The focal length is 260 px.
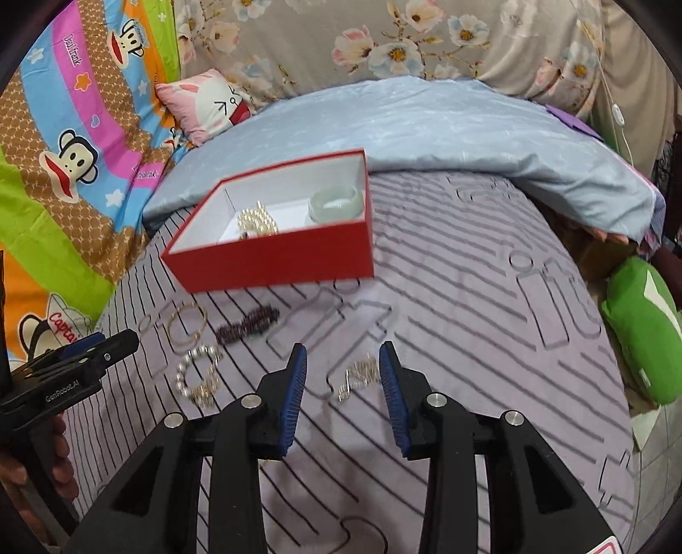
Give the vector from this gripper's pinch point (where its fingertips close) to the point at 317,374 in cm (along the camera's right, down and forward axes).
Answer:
(-2.1, 3.2, 7.0)

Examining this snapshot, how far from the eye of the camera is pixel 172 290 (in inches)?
12.12

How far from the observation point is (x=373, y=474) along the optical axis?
0.141 meters

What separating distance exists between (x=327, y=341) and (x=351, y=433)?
0.079 m

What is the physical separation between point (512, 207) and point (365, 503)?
1.162ft

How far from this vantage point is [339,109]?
0.677 meters

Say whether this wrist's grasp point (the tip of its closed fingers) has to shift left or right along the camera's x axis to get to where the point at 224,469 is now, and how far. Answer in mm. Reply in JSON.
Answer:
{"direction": "left", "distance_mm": 30}

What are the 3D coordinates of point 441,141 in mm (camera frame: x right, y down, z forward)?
(174, -256, 392)

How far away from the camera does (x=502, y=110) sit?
1.845 ft

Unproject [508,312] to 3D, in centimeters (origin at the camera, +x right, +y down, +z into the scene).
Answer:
(14.0, 2.2, 19.2)

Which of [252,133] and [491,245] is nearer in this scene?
[491,245]

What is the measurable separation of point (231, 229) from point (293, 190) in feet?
0.367

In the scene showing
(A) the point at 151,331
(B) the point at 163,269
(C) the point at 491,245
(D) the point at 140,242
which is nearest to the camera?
(C) the point at 491,245

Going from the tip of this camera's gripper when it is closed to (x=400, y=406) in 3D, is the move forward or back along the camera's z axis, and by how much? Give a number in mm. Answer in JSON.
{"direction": "back", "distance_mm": 49}

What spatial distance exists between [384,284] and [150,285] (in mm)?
339

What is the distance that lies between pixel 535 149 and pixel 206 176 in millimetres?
680

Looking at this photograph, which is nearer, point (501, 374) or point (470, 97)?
point (501, 374)

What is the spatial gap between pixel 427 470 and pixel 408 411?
10.7 cm

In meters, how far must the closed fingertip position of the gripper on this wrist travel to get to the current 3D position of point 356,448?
0.078

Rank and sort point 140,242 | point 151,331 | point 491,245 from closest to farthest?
point 491,245 → point 151,331 → point 140,242

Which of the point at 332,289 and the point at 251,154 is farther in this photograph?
the point at 251,154

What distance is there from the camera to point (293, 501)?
135mm

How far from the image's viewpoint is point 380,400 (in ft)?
0.576

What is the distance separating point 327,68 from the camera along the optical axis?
0.831 m

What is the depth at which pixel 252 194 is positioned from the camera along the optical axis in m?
0.384

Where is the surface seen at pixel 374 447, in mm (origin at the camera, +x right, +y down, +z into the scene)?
(21, 108, 154)

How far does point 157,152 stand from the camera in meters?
0.617
